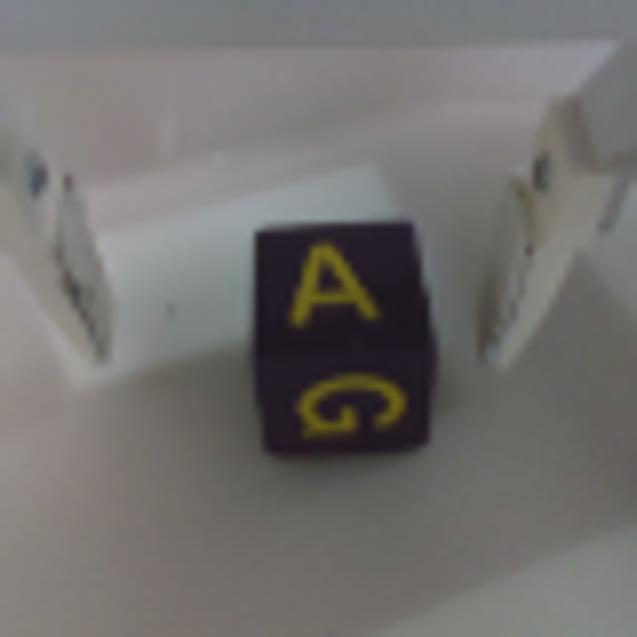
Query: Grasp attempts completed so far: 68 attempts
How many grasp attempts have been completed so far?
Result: A total of 68 grasp attempts have been completed so far.
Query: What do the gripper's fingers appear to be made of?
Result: They appear to be made of a light-coloured rigid plastic.
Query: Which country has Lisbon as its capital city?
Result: Portugal
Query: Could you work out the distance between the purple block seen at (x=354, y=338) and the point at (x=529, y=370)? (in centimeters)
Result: 5.6 centimeters
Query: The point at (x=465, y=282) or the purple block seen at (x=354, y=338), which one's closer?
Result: the purple block seen at (x=354, y=338)
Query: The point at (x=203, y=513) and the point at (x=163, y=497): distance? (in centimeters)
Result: 0.9 centimeters
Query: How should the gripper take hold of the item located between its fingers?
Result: It should centre its fingers on two opposite sides and close them gently until the grip is firm.
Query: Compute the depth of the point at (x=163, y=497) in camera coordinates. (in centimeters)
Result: 17.1 centimeters
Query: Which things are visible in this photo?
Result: Dark lettered cube, two gripper fingers, pale flat patch, light surface
